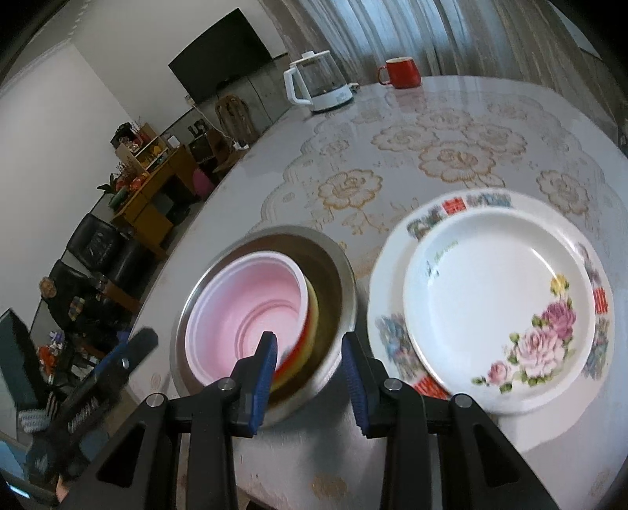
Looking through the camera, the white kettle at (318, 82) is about 0.48 meters away.
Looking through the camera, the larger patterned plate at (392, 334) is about 0.14 meters away.
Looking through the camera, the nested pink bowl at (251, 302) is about 0.22 meters away.
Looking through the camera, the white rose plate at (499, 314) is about 0.13 meters away.
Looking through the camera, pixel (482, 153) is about 0.24 meters away.
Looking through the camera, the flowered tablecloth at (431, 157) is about 0.27 meters away.
